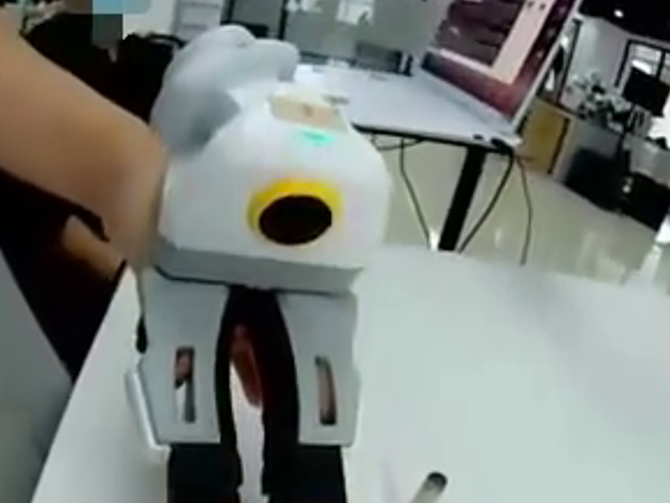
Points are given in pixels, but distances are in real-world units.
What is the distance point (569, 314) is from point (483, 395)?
0.768 ft

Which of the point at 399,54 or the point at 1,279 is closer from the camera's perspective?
the point at 1,279

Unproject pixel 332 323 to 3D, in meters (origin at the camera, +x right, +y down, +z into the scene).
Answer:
(-0.001, 0.027, 0.182)

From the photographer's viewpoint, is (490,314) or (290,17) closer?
(490,314)

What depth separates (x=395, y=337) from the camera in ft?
1.381

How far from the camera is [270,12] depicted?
180.35 inches

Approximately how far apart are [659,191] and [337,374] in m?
5.069

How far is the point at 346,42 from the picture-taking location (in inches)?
185.39

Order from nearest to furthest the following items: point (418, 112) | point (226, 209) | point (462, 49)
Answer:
point (226, 209) → point (418, 112) → point (462, 49)

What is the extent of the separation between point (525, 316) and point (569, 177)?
4407 millimetres

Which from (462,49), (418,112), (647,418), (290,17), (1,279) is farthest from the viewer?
(290,17)

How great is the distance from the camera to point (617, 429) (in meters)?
0.367

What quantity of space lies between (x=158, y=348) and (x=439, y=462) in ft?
0.735

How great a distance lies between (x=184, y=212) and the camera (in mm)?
146

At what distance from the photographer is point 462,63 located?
0.707 metres

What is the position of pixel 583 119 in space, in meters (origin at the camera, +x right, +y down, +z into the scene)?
(2.373, -1.313, 4.163)

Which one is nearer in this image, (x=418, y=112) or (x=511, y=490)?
(x=511, y=490)

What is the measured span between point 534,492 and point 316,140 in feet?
0.932

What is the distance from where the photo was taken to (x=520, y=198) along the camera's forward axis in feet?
12.173

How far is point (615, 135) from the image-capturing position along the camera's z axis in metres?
4.032

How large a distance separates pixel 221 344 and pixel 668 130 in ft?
18.623

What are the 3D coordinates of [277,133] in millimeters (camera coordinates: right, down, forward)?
(-16, -34, 136)

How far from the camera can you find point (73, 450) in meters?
0.240
